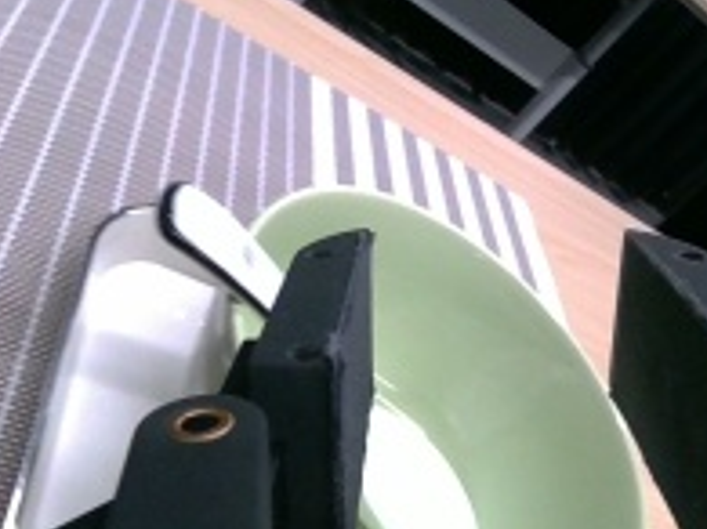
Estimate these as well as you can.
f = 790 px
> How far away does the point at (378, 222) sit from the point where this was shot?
Approximately 22.4 cm
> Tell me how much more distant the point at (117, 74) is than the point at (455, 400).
Approximately 6.4 cm
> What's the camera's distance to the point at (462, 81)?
Approximately 252.5 cm
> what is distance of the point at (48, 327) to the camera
Approximately 21.7 cm
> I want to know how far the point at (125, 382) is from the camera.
Approximately 21.6 cm
